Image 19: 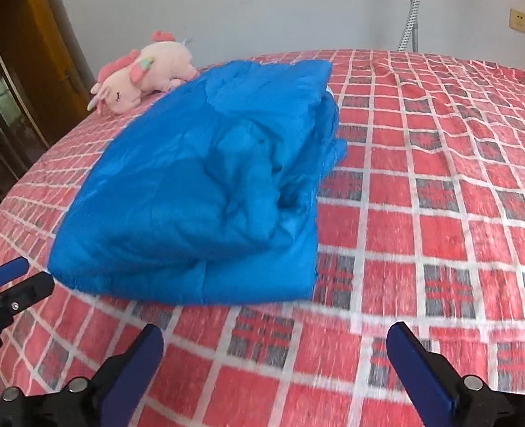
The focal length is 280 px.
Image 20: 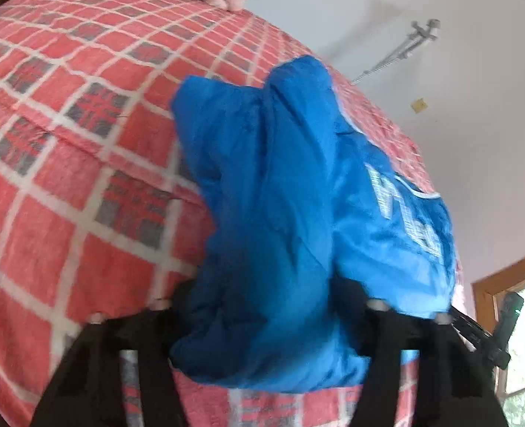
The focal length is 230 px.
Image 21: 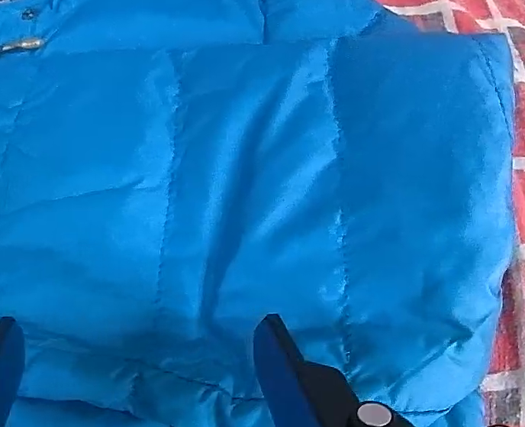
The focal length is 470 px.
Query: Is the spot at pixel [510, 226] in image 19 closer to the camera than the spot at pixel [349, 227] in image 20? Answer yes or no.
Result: no
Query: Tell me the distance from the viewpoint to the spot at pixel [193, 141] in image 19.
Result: 186 mm
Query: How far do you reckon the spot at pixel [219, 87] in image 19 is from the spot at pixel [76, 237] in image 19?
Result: 182 mm
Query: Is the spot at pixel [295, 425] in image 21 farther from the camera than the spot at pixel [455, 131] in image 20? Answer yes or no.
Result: no
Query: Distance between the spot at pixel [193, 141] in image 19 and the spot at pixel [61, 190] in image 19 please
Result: 416 mm
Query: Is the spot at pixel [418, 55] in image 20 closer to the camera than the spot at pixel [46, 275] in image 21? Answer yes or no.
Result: no
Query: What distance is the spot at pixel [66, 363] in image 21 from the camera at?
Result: 134 mm
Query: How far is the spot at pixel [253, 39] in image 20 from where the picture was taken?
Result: 344 mm
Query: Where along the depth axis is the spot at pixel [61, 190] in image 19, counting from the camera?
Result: 431 mm
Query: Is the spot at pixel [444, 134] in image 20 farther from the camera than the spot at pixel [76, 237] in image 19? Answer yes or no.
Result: yes
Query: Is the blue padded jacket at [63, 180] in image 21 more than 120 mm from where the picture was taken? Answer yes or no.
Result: yes
